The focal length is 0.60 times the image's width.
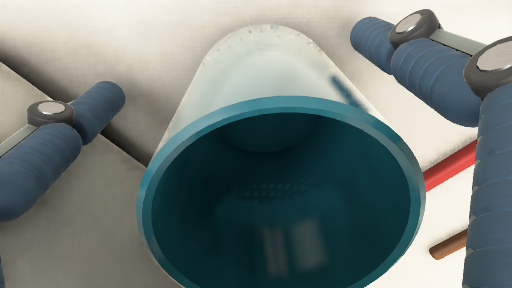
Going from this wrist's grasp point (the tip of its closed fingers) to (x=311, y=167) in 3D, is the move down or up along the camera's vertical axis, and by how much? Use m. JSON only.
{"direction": "down", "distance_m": 0.019}

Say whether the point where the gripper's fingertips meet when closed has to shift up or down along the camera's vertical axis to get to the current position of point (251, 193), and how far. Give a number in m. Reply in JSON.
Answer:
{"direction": "down", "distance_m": 0.031}

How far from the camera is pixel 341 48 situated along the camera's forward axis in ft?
0.534

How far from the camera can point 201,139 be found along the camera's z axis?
0.156m

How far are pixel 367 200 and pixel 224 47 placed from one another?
8.2 cm

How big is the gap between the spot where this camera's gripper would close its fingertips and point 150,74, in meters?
0.061

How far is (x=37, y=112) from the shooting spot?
11.0cm

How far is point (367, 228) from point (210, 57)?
0.090 meters

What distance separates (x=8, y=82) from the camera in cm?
14.2

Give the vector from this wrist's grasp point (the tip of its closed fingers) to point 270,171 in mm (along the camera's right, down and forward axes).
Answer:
(11, 22, 4)

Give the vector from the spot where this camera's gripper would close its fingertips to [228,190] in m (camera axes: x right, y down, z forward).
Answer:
(-0.010, 0.029, -0.018)

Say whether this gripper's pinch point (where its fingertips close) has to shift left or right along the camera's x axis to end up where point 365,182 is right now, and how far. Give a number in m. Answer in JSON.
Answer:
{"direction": "right", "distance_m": 0.044}

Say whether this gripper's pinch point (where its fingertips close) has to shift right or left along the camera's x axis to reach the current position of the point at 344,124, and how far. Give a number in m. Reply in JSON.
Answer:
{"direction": "right", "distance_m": 0.043}

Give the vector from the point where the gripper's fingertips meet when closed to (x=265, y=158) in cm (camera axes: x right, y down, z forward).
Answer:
(0.8, 1.5, 1.5)

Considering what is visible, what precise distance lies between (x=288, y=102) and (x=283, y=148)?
4.67 inches

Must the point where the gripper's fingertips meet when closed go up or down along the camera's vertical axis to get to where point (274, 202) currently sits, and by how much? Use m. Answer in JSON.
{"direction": "down", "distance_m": 0.035}

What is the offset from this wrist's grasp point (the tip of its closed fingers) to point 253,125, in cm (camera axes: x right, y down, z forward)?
(0.1, -0.3, 1.1)

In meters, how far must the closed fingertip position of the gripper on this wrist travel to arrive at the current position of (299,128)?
0.030

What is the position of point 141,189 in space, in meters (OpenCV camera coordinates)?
(-0.029, 0.012, 0.080)

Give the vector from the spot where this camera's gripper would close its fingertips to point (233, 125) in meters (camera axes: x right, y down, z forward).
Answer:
(-0.010, -0.003, 0.011)
